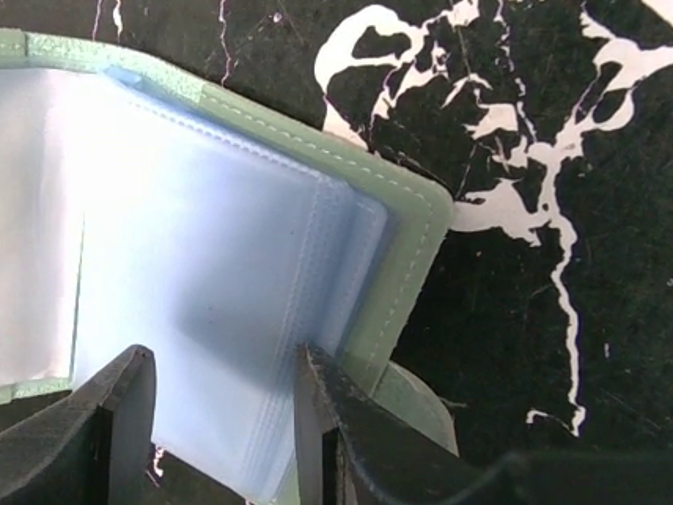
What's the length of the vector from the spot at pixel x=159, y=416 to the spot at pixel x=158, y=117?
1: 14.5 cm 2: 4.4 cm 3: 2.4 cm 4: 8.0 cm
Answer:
4
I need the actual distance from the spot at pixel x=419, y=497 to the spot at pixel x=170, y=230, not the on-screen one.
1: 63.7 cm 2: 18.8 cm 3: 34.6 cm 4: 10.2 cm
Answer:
4
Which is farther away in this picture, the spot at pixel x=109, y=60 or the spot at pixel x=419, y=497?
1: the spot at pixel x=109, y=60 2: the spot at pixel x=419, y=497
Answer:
1
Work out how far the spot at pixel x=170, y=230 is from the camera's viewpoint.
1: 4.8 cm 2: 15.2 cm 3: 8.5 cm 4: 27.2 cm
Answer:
2
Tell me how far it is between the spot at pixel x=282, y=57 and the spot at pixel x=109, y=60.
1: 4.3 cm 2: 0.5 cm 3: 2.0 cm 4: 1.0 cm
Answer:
1
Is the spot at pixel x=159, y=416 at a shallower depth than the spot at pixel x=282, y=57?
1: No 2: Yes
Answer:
1
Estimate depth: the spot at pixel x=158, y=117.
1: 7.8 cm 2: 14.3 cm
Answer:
2
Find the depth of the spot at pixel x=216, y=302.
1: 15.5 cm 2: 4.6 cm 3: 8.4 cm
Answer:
1
